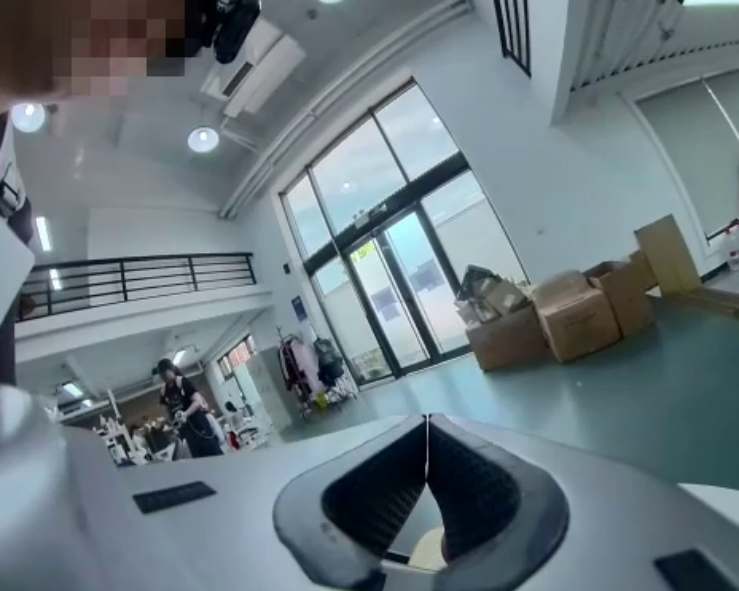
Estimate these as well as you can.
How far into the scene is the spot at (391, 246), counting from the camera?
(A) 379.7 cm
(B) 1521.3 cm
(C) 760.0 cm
(A)
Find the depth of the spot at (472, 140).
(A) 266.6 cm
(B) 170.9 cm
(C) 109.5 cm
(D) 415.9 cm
(A)
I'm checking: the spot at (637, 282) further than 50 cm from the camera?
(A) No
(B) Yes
(B)
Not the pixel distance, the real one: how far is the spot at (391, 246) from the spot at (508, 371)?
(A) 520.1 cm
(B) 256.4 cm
(B)
